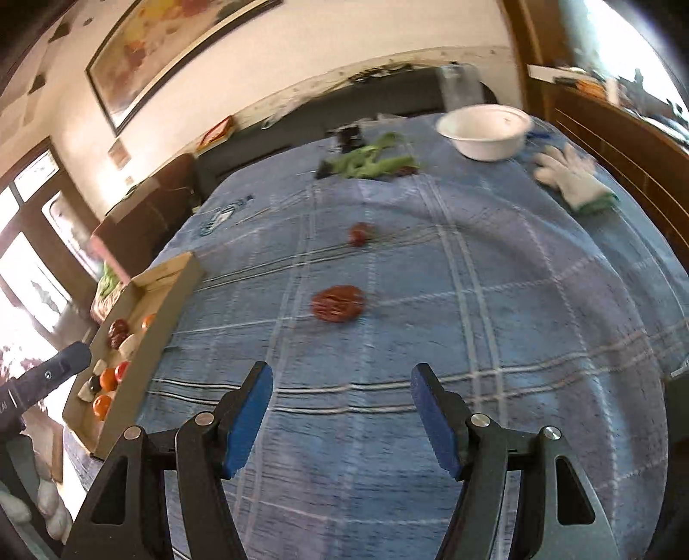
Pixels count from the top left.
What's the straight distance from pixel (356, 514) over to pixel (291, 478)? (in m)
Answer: 0.046
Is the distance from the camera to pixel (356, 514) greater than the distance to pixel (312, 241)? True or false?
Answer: False
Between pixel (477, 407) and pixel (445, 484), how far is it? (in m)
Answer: 0.047
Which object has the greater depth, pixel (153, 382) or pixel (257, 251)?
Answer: pixel (257, 251)
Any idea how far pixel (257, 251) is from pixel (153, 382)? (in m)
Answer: 0.208
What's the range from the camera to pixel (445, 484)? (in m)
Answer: 0.104
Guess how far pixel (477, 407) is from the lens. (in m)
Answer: 0.126
